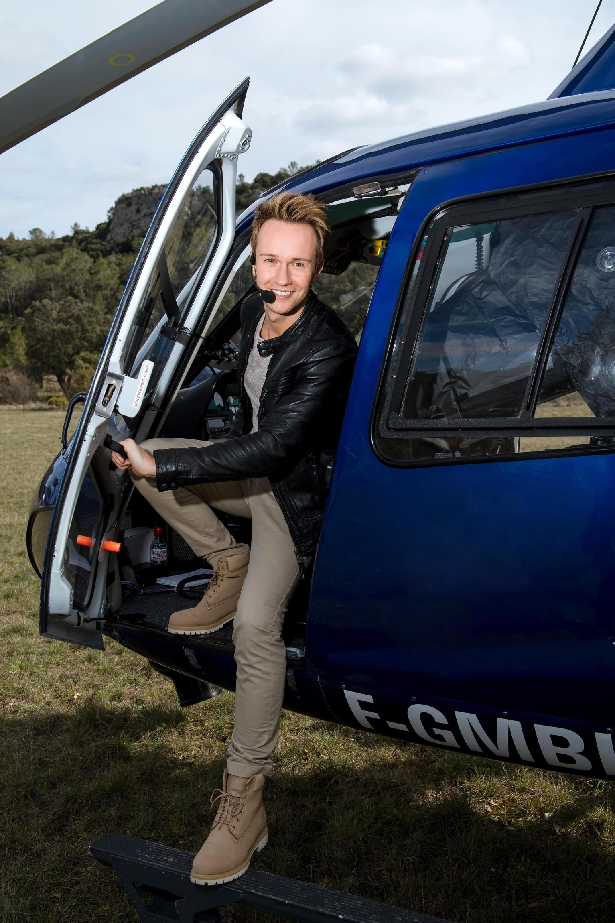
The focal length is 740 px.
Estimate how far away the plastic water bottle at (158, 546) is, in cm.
323.6
